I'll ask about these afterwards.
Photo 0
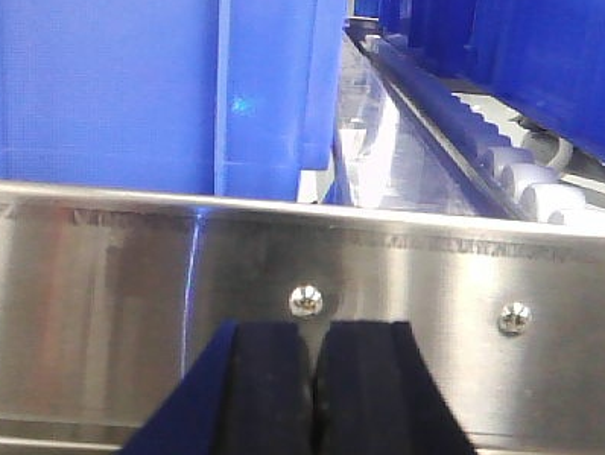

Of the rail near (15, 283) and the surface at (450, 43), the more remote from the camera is the surface at (450, 43).
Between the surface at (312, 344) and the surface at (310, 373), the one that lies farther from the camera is the surface at (312, 344).
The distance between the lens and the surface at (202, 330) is 22.6 cm.
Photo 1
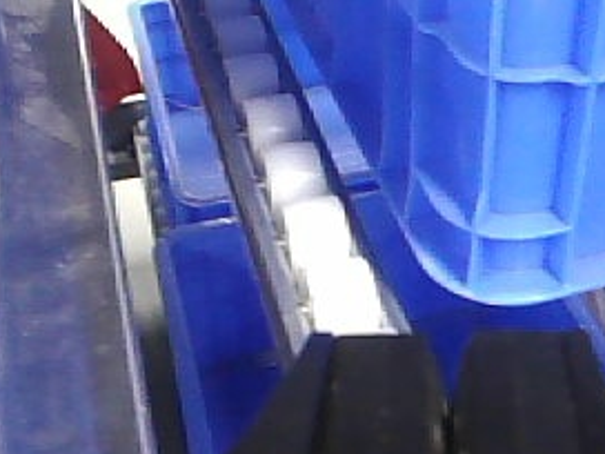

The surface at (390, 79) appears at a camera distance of 36.3 cm.
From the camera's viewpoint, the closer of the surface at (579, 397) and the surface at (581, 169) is the surface at (579, 397).
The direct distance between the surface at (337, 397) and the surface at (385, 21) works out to 27.4 cm.
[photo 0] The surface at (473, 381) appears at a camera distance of 23.4 cm.
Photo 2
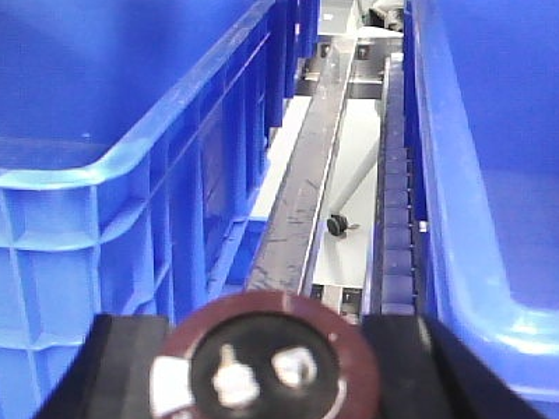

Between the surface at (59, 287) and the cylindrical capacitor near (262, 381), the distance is 20.5 cm.
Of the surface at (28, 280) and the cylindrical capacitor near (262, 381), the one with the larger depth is the surface at (28, 280).
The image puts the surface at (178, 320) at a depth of 38.4 cm.
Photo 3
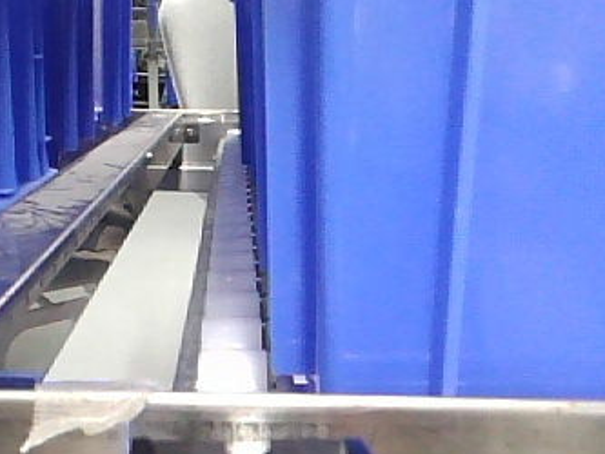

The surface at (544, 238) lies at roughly 21.5 cm from the camera.
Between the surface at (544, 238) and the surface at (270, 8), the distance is 8.7 cm.
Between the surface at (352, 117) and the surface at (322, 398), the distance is 6.5 cm.
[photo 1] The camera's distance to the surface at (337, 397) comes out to 10.2 cm.
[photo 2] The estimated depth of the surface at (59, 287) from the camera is 27.5 cm.
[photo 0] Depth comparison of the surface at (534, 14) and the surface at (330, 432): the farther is the surface at (534, 14).
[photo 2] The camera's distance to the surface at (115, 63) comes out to 63.9 cm.
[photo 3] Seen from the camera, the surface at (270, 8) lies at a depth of 22.4 cm.
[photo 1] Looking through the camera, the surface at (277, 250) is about 37.5 cm away.
